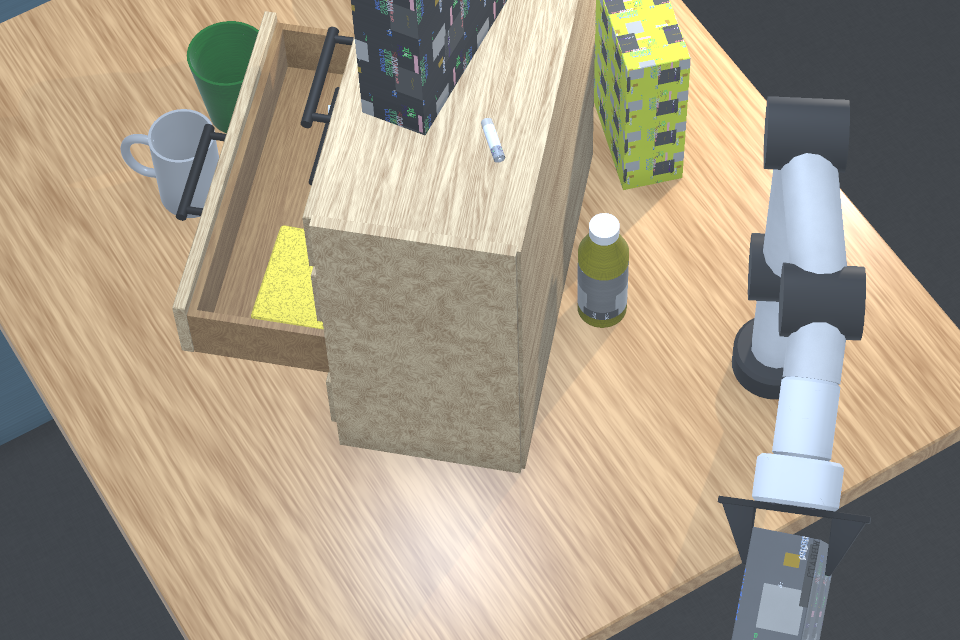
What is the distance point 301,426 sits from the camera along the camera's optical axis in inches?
101.69

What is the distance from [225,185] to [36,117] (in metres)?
0.366

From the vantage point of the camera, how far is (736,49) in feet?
13.197

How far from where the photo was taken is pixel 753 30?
404.2 cm

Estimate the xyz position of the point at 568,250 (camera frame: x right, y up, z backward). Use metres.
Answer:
(0.091, 0.072, -2.652)

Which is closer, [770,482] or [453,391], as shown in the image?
[770,482]

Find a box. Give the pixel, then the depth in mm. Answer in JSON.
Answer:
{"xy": [641, 89], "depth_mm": 2591}

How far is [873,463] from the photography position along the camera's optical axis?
2.544 m

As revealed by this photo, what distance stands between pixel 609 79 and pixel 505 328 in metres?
0.443

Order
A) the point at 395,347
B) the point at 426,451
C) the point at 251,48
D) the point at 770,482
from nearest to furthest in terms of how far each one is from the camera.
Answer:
the point at 770,482, the point at 395,347, the point at 426,451, the point at 251,48

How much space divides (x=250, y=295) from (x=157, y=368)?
151 millimetres

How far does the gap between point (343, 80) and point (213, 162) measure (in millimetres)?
359

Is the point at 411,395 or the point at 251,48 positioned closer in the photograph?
the point at 411,395

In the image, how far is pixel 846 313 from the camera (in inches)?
87.41

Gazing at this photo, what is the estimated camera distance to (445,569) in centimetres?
249.1

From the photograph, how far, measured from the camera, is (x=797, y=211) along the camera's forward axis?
224.1 cm

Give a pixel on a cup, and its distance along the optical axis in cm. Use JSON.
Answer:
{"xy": [221, 66], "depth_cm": 278.0}

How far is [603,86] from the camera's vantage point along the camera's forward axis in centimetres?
271.5

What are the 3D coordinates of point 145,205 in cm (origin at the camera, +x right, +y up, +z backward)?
(-35.5, 12.2, -273.6)
